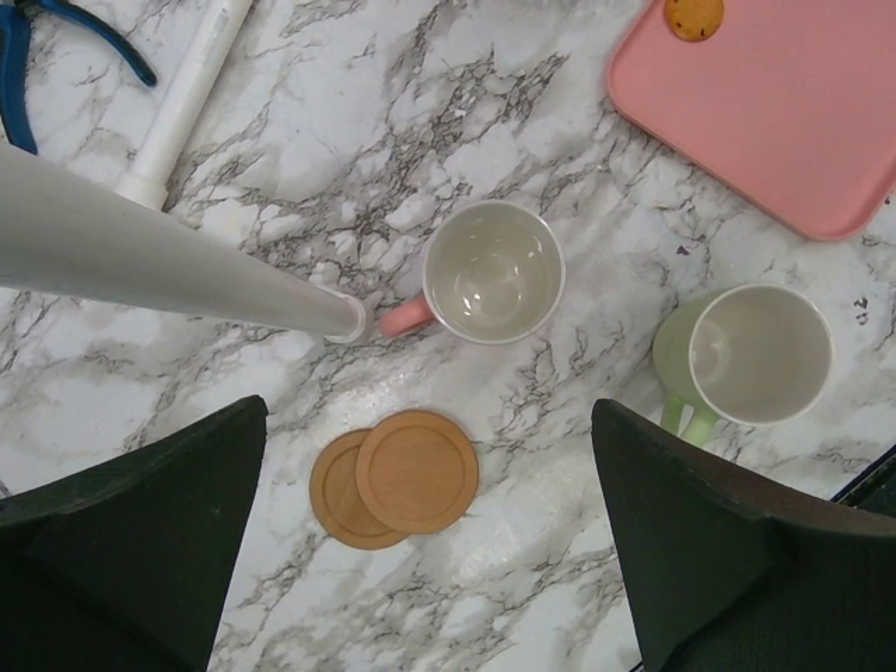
Operator: For a grab at the centre of this view, which way should the robot correct to get the green mug located at (x=745, y=353), right or left? Answer in JSON.
Robot: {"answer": "right"}
Operator: Suppose the pink mug located at (x=493, y=262) leans over sideways onto the green mug located at (x=745, y=353). Which side of the pink mug located at (x=493, y=262) should be propped, left or right, camera's view? Answer in JSON.
Robot: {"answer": "right"}
